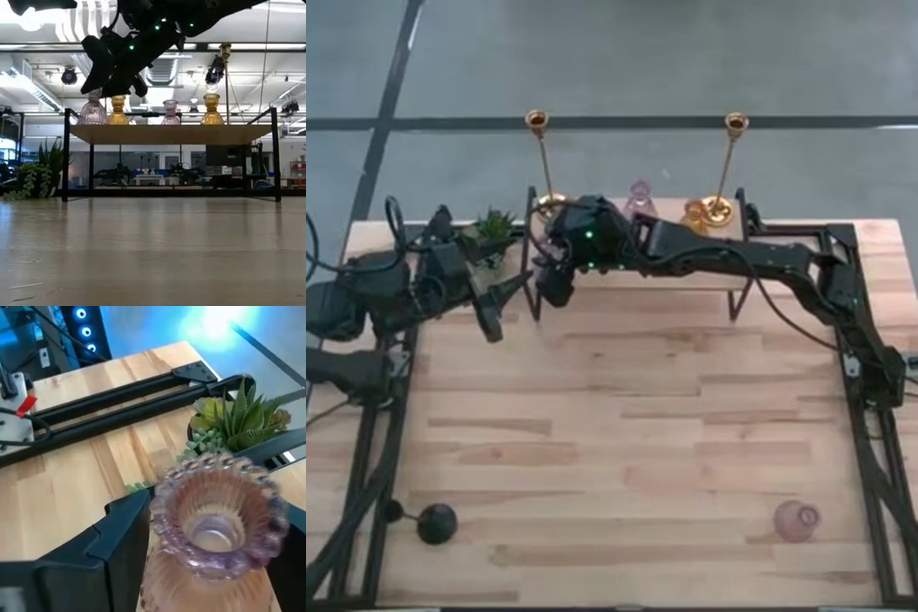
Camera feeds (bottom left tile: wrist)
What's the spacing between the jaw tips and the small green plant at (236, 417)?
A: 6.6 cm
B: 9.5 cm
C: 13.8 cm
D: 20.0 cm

D: 20.0 cm

